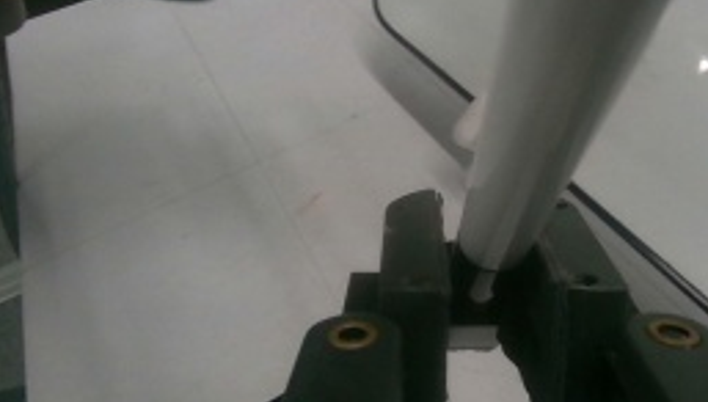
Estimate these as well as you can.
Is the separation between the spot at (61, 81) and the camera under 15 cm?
No.
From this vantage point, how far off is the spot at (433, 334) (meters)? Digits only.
0.076
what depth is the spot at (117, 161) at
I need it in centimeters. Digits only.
30.5
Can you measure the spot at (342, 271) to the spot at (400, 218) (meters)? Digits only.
0.130
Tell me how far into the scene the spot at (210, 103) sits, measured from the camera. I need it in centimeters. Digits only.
32.4
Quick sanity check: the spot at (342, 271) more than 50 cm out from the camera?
No.
